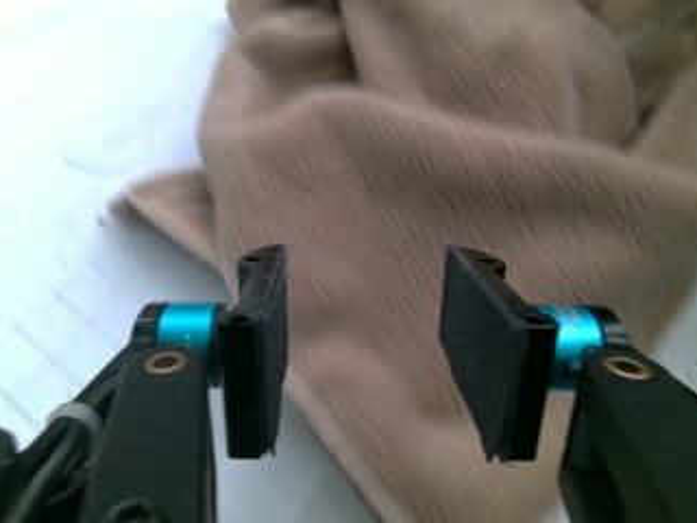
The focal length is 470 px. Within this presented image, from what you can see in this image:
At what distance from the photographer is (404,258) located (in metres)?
0.18

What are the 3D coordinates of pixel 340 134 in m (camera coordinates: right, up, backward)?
(-0.003, 0.051, -0.190)

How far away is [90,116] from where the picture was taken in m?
0.27

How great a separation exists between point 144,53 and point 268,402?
306 mm

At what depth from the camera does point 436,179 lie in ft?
0.60

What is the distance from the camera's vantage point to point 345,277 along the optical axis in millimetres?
184

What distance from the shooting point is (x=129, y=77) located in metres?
0.29

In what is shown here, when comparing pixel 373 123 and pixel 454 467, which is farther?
pixel 373 123

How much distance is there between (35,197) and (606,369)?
0.843 feet

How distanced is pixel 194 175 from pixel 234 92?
0.04 meters

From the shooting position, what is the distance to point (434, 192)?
0.18m

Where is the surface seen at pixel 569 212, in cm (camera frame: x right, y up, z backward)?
(8.1, 1.8, -17.8)

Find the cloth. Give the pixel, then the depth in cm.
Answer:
[512, 164], 17.6 cm

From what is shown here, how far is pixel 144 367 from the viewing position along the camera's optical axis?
6.8cm

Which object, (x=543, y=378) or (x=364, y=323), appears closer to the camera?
(x=543, y=378)

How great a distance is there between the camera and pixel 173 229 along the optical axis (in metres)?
0.20

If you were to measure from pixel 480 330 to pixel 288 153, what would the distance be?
128mm
